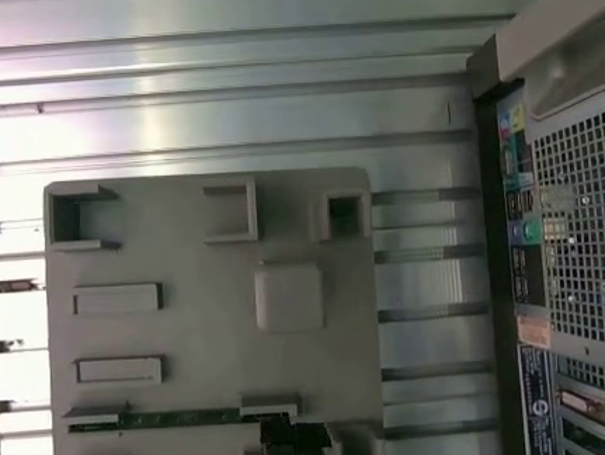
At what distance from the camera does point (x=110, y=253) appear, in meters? 0.357 m
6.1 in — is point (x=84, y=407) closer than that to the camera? No
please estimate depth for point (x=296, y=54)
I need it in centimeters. 38.4 cm
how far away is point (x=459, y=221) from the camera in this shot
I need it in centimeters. 38.9 cm
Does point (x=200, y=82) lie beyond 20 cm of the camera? Yes
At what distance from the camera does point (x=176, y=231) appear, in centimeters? 36.2 cm
